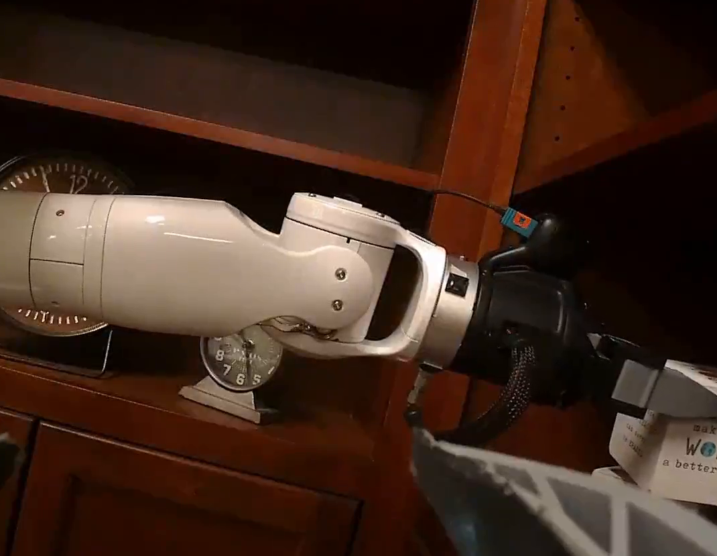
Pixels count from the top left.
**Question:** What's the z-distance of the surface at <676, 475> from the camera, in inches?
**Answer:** 17 inches.

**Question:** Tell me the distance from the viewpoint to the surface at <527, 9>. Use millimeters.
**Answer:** 669 millimeters.

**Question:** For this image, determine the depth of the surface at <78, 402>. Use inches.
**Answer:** 25 inches.

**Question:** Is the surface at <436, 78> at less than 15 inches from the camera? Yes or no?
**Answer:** No.

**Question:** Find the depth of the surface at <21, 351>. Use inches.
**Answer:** 29 inches.

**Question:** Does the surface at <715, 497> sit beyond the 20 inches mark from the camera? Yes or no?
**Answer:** No.

